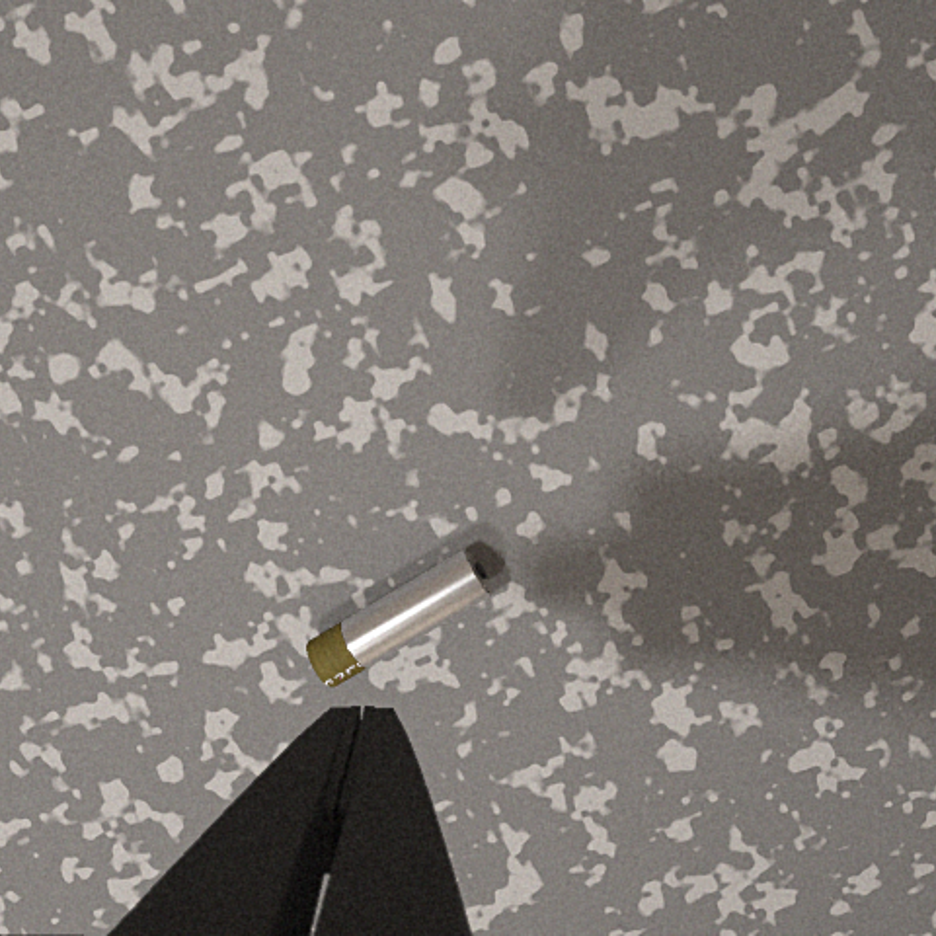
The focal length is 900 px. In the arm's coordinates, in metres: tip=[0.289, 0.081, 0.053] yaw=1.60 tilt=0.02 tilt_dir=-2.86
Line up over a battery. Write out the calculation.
Battery: pixel (398, 619)
Spot straight below the gripper: (394, 613)
Gap right in the image ≈ 0.001 m
Gap up in the image ≈ -0.001 m
Image right, in the arm's axes = (cos(yaw), sin(yaw)) = (cos(1.60), sin(1.60)) = (-0.029, 1.000)
Image up, in the arm's axes = (-sin(yaw), cos(yaw)) = (-1.000, -0.029)
Move = gap right * image right + gap up * image up = 0.001 * (-0.029, 1.000) + (-0.001) * (-1.000, -0.029) = (0.001, 0.001) m
Goal = tip + move = (0.289, 0.081) + (0.001, 0.001) = (0.290, 0.082) m
Distance to move = sqrt(0.001^2 + 0.001^2) = 0.001 m
Lined up before the move (within 0.02 m)? 0.001 < 0.02, so yes
